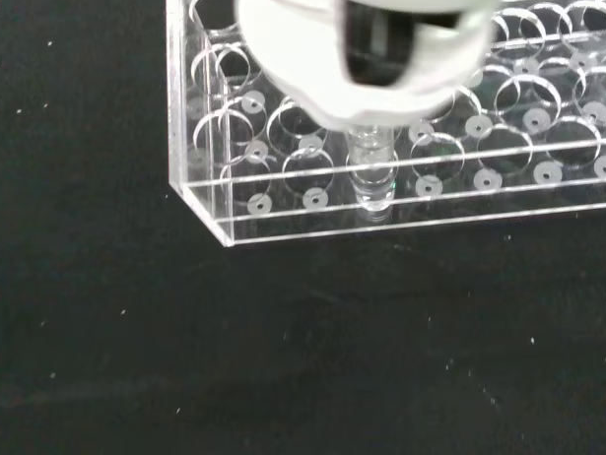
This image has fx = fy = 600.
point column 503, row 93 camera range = 25.4 centimetres
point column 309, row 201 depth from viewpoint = 25.1 centimetres
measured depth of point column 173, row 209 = 26.2 centimetres
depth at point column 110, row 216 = 26.4 centimetres
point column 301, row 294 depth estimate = 24.6 centimetres
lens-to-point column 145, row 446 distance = 23.4 centimetres
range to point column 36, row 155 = 27.6 centimetres
